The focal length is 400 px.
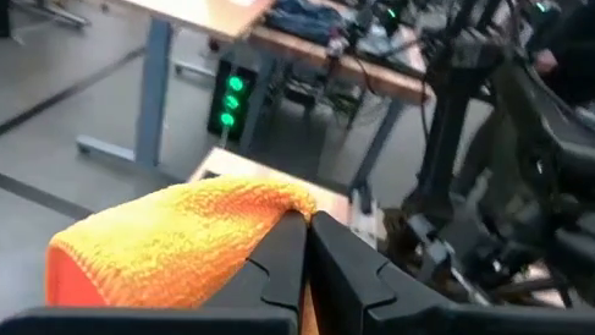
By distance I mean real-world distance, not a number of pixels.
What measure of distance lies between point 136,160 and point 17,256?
66.5 centimetres

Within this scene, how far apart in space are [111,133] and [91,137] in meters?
0.146

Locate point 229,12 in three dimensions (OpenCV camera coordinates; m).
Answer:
(-0.240, -0.541, 1.363)

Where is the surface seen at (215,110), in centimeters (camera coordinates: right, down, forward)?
(-46.0, -31.8, 218.8)

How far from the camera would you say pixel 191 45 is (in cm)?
305.4

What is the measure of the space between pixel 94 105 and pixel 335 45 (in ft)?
4.962

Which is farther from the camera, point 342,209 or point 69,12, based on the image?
point 69,12

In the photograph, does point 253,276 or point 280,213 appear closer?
point 253,276

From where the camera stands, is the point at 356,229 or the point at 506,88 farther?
the point at 356,229

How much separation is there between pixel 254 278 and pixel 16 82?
9.091 feet

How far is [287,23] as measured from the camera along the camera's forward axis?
162.2cm

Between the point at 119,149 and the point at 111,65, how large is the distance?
1.046 m

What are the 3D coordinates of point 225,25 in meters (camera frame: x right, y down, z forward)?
(-0.234, -0.459, 1.258)

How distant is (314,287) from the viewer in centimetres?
9.1

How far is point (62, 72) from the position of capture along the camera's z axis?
244.8 centimetres

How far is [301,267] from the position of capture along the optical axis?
0.073 metres

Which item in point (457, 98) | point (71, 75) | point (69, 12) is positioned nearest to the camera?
point (457, 98)

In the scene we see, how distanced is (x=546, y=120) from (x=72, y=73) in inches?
107.20

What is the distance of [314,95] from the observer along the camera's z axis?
2.614 metres

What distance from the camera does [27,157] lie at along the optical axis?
1799 mm

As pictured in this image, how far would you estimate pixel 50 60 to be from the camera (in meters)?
2.523

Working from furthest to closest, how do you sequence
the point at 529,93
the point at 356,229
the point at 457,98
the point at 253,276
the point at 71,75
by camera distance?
1. the point at 71,75
2. the point at 356,229
3. the point at 457,98
4. the point at 529,93
5. the point at 253,276

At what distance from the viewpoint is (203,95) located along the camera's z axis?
2.674 m
